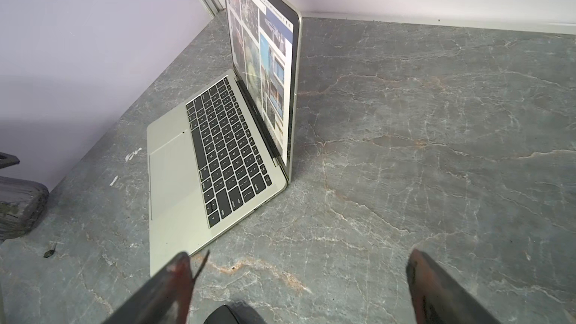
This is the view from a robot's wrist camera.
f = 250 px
1. Answer left or right: which side of the hand is the laptop at (225, 147) on in the photo?
left
2. Does 600 millimeters of forward motion overshoot the laptop at (225, 147), in terms of where the gripper's fingertips end up?
yes
